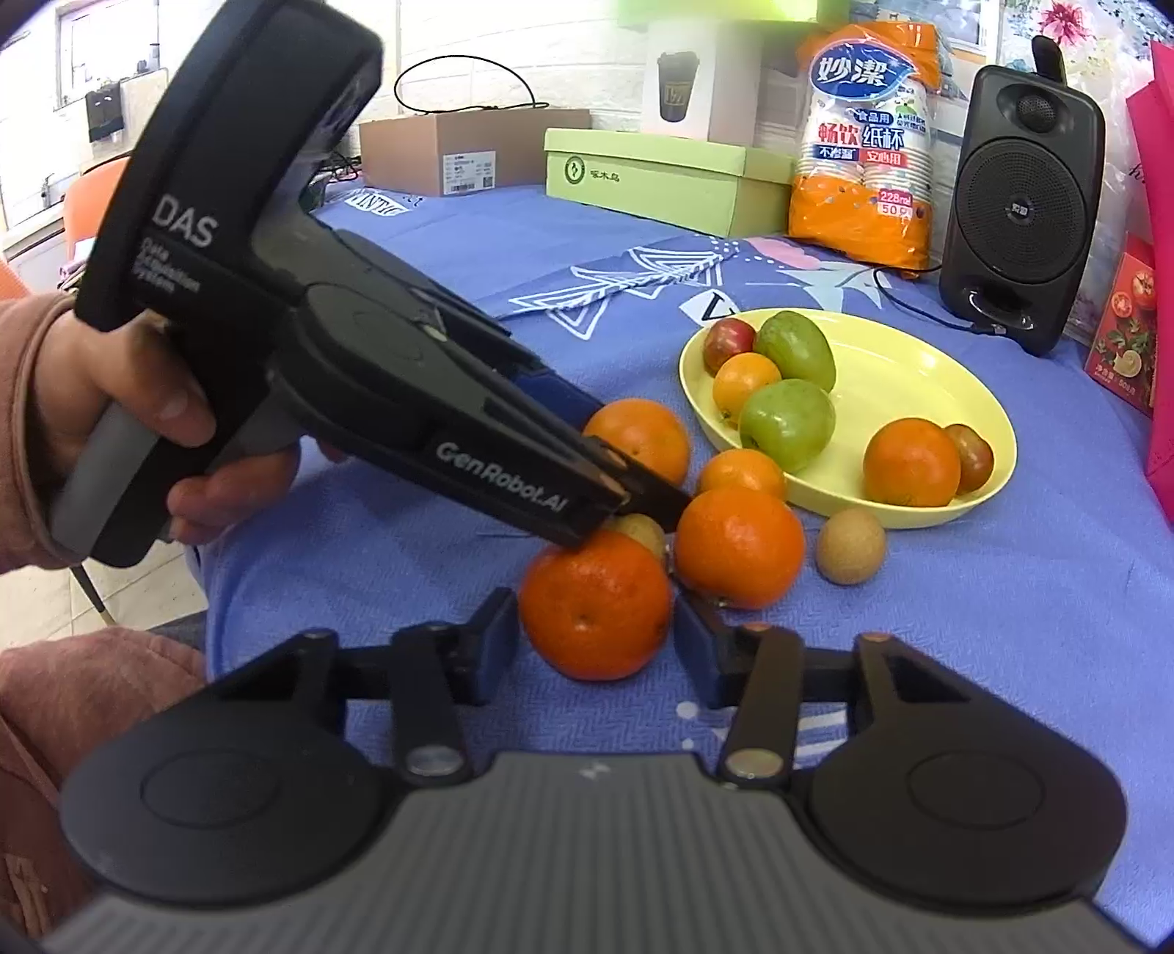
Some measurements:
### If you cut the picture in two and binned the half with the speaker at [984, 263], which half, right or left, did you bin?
Right

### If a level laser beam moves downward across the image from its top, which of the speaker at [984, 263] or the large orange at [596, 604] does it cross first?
The speaker

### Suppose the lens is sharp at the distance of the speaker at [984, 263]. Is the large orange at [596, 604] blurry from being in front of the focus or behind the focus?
In front of the focus

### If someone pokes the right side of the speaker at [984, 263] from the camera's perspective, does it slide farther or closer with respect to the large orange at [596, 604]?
Closer

